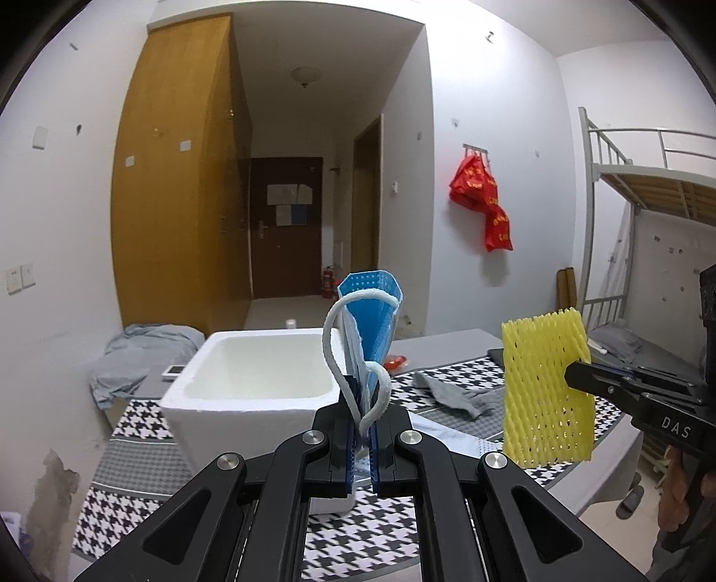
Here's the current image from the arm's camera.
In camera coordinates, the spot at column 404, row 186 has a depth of 1.75m.
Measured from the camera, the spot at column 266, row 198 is 3.51m away.
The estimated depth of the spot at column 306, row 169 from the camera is 3.54m.
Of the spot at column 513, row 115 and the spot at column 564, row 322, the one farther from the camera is the spot at column 513, row 115.
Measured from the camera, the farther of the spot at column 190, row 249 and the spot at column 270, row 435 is the spot at column 190, row 249.
